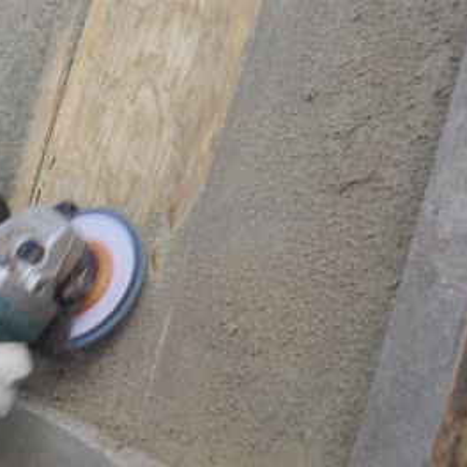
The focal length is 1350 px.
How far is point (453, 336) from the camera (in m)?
0.94
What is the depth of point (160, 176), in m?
1.19
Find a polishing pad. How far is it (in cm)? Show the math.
Pixel: (108, 275)
Edge pixels: (96, 340), (115, 211)
Size in pixels = √((115 - 96)² + (340 - 211)²) = 130 px
Actual size ≈ 11.5 cm
Depth = focal length × actual size / size in pixels = 1350 × 11.5 / 130 = 119.4 cm
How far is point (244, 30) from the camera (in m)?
1.16
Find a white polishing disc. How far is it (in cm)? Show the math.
Pixel: (119, 266)
Edge pixels: (96, 328), (112, 216)
Size in pixels = √((112 - 96)² + (328 - 216)²) = 113 px
Actual size ≈ 10.0 cm
Depth = focal length × actual size / size in pixels = 1350 × 10.0 / 113 = 119.5 cm
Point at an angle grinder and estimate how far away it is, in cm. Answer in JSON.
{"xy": [30, 271], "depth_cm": 109.2}
